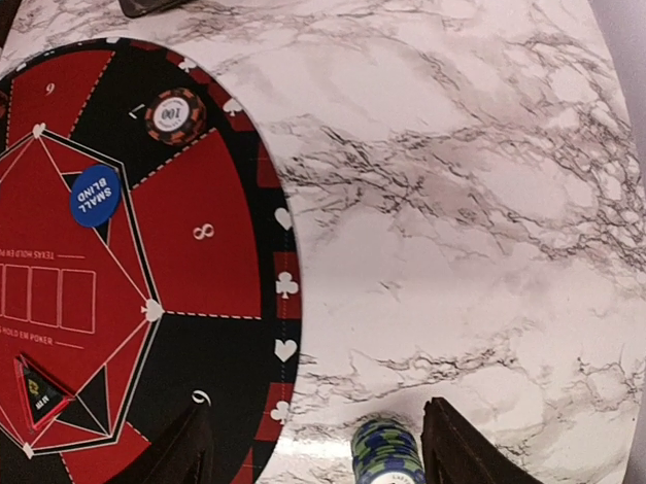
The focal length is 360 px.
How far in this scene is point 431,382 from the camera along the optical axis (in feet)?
0.709

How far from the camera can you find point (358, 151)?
0.774 feet

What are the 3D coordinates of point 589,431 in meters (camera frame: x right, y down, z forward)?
(0.223, 0.157, 0.208)

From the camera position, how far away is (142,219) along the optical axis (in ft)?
0.744

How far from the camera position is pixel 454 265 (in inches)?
8.90

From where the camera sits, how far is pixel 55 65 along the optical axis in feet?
0.812

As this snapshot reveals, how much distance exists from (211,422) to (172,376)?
41 millimetres

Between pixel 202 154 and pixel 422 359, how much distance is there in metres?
0.203

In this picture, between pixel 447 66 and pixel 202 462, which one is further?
pixel 447 66

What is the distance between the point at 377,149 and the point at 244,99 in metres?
0.103

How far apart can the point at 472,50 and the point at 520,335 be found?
22.6 centimetres

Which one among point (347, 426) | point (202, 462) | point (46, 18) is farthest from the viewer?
point (46, 18)

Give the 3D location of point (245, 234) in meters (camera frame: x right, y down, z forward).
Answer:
(-0.050, -0.005, 0.225)

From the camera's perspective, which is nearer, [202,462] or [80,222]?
[202,462]

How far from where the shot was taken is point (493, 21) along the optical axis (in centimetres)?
25.4

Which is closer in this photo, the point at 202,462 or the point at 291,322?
the point at 202,462

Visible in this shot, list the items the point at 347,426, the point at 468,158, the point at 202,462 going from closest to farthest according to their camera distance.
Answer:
the point at 202,462 → the point at 347,426 → the point at 468,158

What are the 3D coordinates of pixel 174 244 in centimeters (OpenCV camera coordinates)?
(-9.9, 0.2, 22.5)

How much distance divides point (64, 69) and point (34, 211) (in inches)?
5.48

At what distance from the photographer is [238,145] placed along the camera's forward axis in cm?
23.3

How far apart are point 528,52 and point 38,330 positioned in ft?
1.566

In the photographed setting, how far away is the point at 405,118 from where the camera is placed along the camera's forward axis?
0.785 feet

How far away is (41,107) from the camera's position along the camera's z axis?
0.241 m
